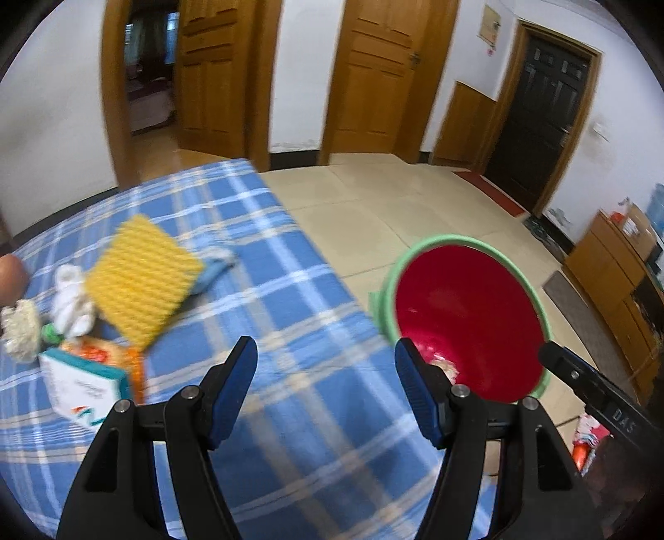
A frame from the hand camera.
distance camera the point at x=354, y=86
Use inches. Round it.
59
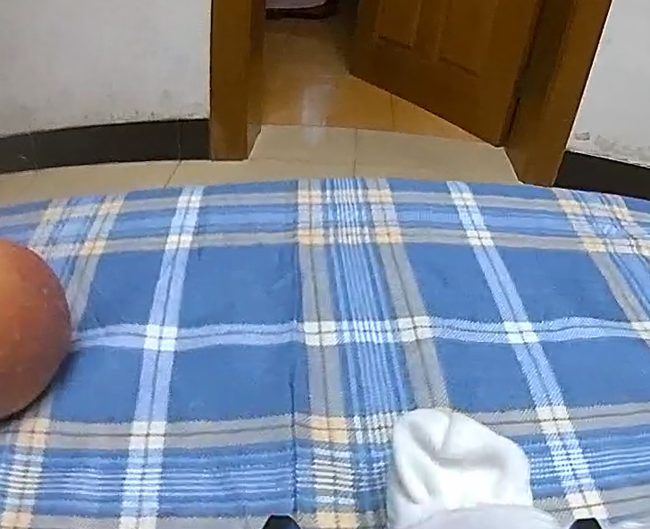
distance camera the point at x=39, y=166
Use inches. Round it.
61
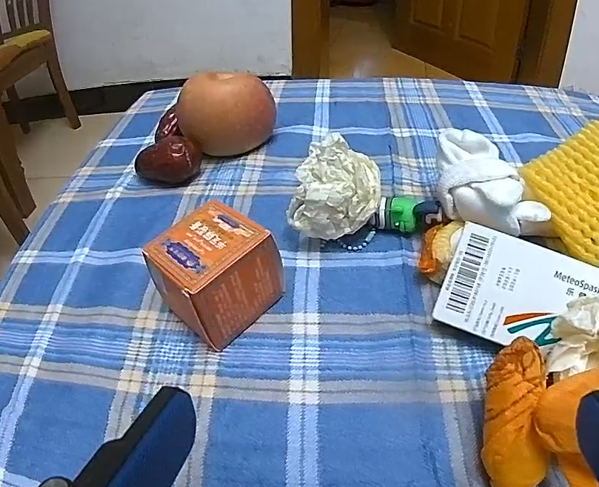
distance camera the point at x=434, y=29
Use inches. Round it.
76
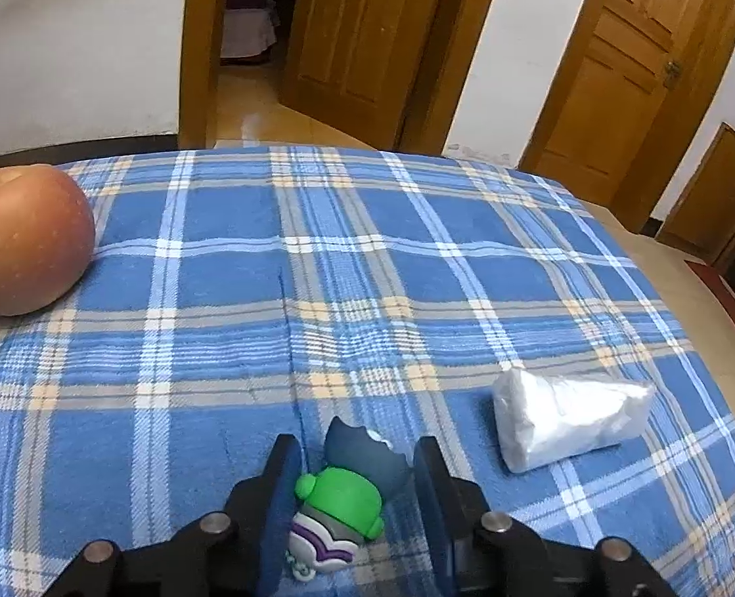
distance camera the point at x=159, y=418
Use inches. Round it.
5
